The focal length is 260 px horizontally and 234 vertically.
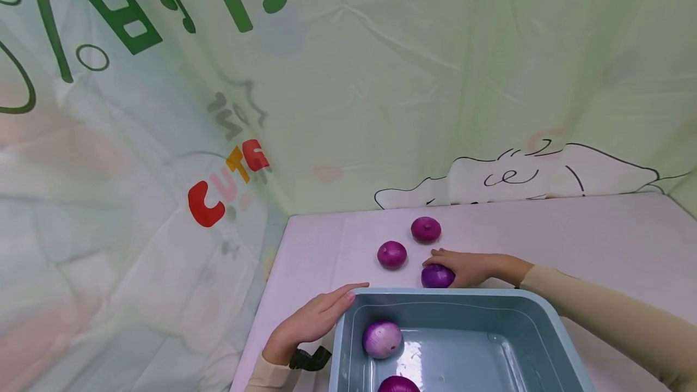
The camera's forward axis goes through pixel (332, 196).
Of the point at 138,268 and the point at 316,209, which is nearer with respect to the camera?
the point at 138,268

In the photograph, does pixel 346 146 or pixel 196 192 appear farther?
pixel 346 146

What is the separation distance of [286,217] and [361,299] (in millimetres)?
478

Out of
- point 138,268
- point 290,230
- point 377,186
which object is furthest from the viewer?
point 290,230

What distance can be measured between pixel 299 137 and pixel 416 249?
1.435ft

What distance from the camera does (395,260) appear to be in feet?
2.080

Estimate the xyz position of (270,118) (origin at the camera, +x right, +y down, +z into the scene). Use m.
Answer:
(-0.137, -0.193, 0.576)

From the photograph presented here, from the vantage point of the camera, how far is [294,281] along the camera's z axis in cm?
71.3

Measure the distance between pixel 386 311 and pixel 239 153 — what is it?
529mm

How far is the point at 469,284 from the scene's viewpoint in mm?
507

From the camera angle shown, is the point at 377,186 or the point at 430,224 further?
the point at 377,186

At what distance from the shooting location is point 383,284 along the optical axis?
2.084 ft

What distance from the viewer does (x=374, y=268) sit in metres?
0.676

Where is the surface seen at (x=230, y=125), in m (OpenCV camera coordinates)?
(-0.244, -0.190, 0.620)

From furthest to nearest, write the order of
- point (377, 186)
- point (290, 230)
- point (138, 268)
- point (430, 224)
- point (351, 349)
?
point (290, 230) → point (377, 186) → point (430, 224) → point (351, 349) → point (138, 268)

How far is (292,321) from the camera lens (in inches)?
17.06

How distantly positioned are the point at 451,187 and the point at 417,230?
0.639 feet

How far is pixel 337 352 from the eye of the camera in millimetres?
405

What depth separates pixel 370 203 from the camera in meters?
0.818

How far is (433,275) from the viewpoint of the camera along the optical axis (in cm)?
57.0

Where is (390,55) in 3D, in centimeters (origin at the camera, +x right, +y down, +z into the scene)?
(9.8, -26.5, 43.9)

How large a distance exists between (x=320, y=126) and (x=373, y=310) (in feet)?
1.470

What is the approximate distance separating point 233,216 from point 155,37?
40.0 cm
